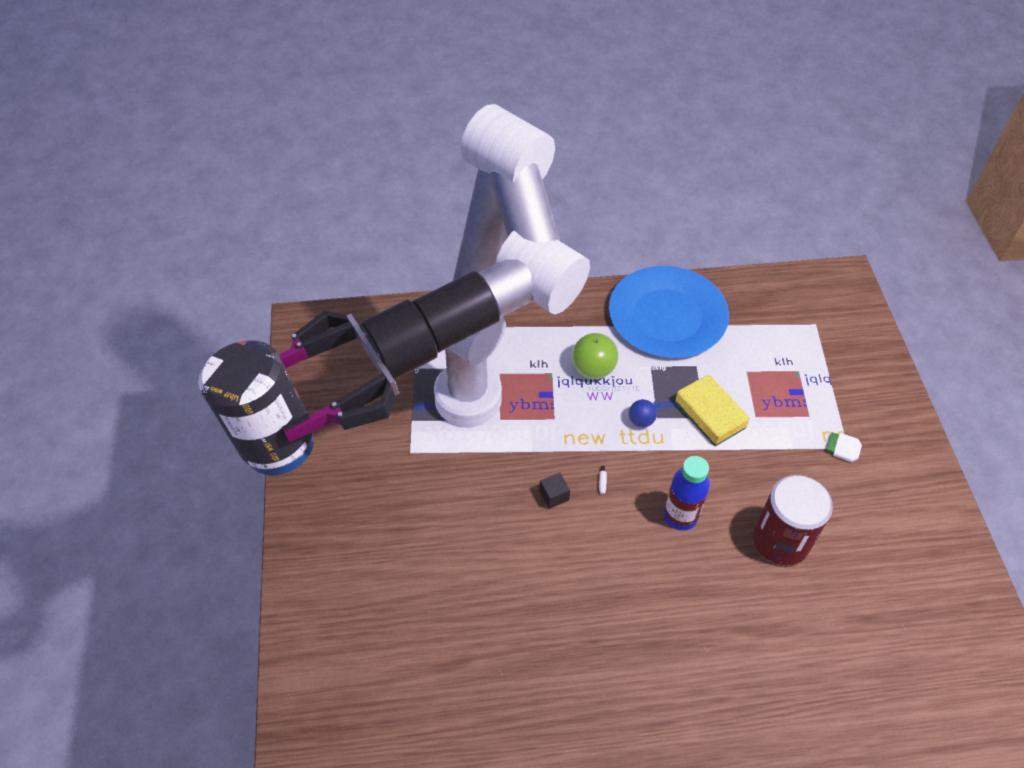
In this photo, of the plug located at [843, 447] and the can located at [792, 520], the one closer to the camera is the can.
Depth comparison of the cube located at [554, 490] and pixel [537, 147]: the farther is the cube located at [554, 490].
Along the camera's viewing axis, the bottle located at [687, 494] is 1.19 m out.
